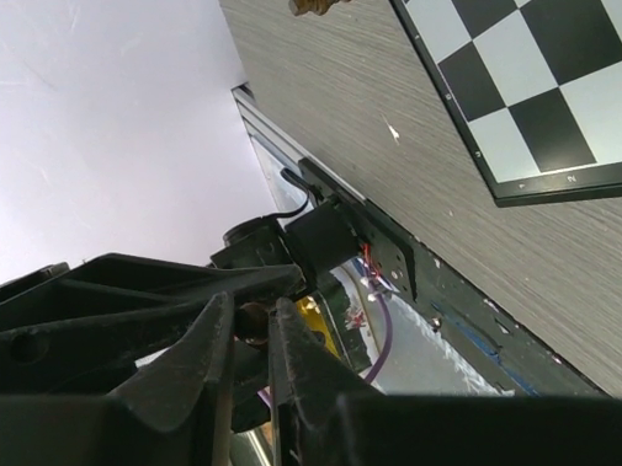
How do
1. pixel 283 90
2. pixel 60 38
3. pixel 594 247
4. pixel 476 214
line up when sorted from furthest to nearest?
1. pixel 60 38
2. pixel 283 90
3. pixel 476 214
4. pixel 594 247

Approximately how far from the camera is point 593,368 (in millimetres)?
309

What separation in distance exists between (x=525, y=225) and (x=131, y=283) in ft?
0.698

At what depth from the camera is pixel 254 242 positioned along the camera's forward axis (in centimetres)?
48.5

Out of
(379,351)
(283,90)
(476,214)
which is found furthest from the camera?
(379,351)

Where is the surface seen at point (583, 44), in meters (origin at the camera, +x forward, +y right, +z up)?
(0.182, 0.089, 0.062)

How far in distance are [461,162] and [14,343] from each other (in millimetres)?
260

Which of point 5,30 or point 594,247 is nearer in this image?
point 594,247

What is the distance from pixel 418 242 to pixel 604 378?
171 millimetres

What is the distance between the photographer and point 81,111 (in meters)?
0.646

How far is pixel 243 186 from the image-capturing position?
2.702 feet

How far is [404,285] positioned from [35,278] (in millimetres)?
370

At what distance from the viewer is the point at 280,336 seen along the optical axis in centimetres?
10.4

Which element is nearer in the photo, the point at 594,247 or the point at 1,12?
the point at 594,247

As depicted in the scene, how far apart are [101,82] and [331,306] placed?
39.9 cm

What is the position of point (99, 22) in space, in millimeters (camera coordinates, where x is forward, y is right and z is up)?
(605, -250, 248)

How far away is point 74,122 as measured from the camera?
2.130 ft

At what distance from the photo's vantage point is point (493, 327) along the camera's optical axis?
0.397 meters

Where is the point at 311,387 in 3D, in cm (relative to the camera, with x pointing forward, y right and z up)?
(7.8, 0.0, -2.3)

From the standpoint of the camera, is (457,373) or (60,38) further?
(60,38)

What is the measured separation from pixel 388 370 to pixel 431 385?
0.141m

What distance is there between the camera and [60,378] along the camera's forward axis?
0.137m

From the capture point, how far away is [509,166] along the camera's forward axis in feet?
0.826
